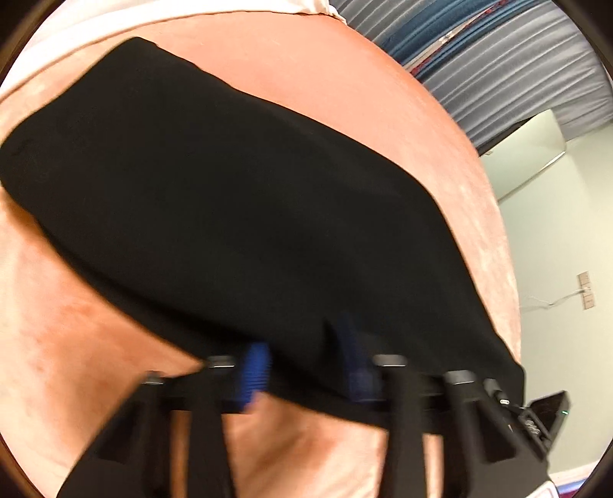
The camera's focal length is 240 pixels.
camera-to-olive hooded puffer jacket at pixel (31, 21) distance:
No olive hooded puffer jacket visible
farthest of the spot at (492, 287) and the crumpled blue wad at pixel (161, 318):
Not in frame
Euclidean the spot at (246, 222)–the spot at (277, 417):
106 millimeters
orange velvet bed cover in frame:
Yes
